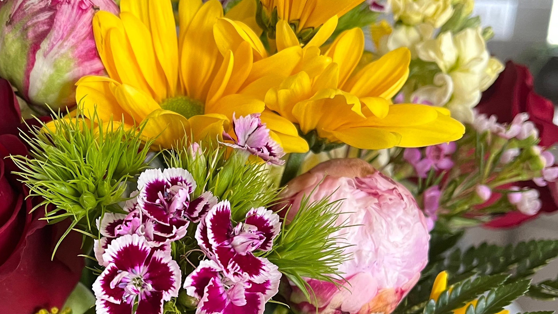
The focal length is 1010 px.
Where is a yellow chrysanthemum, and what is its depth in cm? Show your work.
Location: (180, 68)
Opposite edges: (95, 40), (306, 143)
Apparent size = √((306 − 95)² + (143 − 40)²) = 235 px
Real size ≈ 7.5 cm
Distance from the camera = focal length × real size ÷ apparent size = 1010 × 7.5 ÷ 235 = 32.2 cm
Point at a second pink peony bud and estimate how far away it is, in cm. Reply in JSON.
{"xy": [367, 245], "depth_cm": 31.7}
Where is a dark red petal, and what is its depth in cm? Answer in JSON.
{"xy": [13, 284], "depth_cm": 32.3}
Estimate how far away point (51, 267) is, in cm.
33.5
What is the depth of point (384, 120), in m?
0.315
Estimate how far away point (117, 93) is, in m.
0.318
